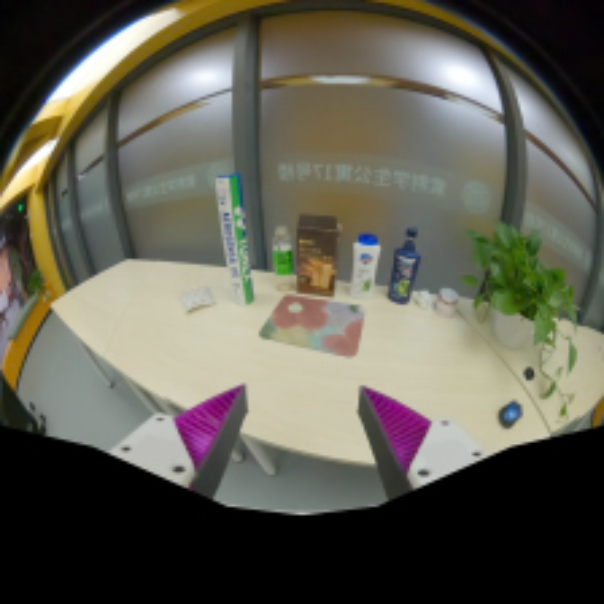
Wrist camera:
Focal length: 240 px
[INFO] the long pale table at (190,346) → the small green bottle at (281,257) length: 37 centimeters
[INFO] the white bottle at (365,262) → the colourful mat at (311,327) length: 24 centimeters
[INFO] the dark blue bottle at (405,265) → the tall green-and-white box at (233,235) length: 49 centimeters
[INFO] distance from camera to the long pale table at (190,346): 57 centimeters
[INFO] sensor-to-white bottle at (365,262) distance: 66 centimeters
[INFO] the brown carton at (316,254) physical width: 11 centimeters
